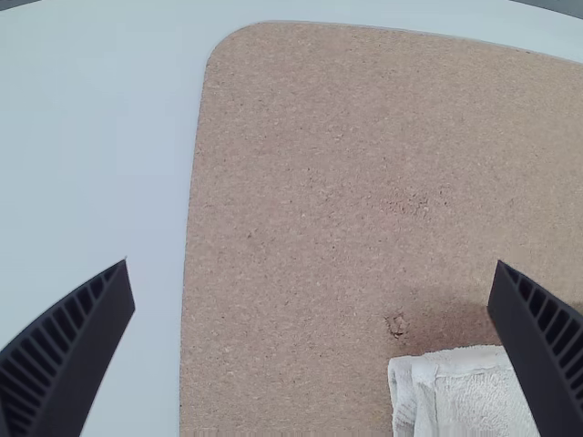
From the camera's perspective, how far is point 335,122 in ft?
0.956

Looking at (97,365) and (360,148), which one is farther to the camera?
(360,148)

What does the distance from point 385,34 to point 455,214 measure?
125 millimetres

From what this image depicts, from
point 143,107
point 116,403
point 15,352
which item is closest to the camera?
point 15,352

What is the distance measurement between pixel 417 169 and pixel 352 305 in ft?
0.287

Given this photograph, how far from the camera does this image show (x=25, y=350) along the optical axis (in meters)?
0.080

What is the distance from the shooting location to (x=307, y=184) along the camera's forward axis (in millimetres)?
285

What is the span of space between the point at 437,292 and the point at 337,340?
0.063m

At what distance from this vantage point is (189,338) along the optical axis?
268mm

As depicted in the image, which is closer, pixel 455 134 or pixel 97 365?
pixel 97 365

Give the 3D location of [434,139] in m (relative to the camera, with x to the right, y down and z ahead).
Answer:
(0.072, -0.053, 0.292)

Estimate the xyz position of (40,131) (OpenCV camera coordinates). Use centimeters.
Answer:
(-18.5, -6.5, 28.6)

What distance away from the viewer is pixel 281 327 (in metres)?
0.271

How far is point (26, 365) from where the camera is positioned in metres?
0.079

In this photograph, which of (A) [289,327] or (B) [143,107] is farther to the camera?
(B) [143,107]

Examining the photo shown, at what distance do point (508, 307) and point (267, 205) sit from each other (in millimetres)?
182

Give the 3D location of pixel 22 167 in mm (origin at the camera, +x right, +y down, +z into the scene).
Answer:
(-197, -40, 282)

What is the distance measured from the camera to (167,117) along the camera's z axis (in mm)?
290

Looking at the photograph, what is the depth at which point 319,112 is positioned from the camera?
0.959 ft

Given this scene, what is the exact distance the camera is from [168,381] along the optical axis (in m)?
0.266

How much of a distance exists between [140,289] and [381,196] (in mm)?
148

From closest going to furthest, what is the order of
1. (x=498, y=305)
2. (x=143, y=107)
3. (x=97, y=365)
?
(x=97, y=365) < (x=498, y=305) < (x=143, y=107)

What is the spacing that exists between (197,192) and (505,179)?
0.185 meters
